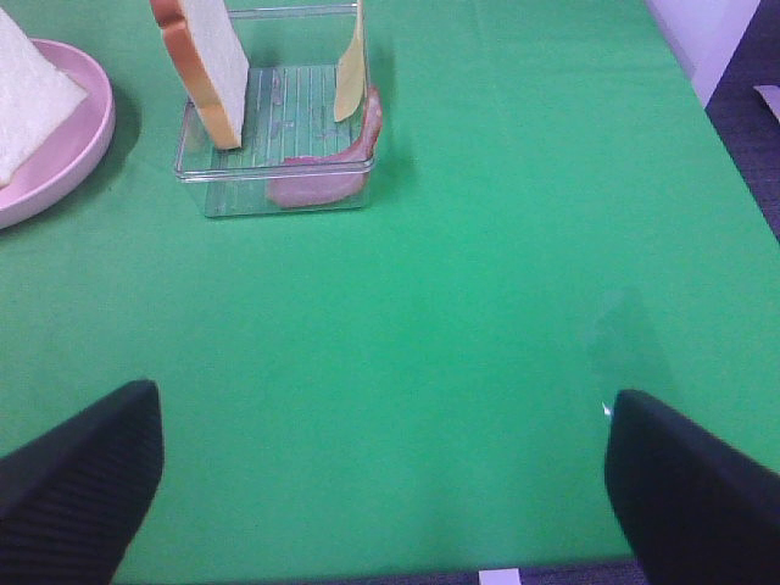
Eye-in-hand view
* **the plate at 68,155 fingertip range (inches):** 18
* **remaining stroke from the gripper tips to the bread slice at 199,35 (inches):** 13
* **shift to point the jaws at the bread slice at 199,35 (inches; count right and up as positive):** [-5, 3]
